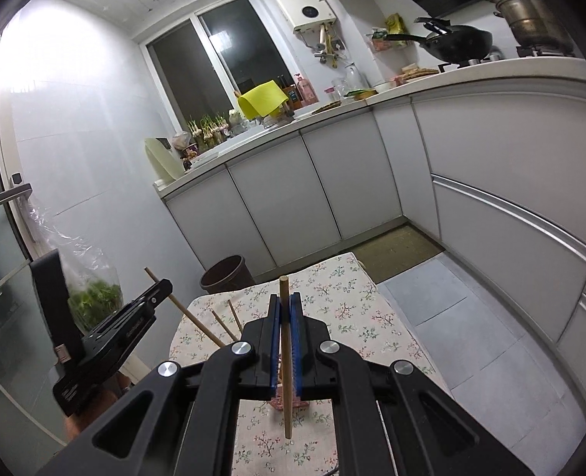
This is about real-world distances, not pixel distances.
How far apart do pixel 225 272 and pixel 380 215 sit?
916 millimetres

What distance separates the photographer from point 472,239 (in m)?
0.683

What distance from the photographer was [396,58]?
1079 mm

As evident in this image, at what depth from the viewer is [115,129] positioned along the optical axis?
0.827 metres

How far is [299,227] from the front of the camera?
126.2 cm

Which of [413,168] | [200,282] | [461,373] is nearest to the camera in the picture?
[461,373]

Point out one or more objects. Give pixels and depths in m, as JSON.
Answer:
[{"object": "pink holder", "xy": [276, 403], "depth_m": 0.354}, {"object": "floral tablecloth", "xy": [347, 297], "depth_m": 0.581}]

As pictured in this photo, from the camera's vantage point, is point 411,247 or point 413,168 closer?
point 413,168

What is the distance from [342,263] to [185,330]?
542 millimetres

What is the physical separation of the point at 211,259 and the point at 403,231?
1.124 metres

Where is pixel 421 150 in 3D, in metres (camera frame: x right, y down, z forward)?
(0.518, -0.354, 0.800)

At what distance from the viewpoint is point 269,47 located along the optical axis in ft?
4.605

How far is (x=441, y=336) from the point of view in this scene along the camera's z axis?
0.642m

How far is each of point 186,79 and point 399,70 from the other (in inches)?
61.60

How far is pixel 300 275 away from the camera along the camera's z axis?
0.748 meters

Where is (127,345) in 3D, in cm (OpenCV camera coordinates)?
(-11.6, 7.5, 12.3)

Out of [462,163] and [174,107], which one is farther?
[174,107]

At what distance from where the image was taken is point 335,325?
518 mm
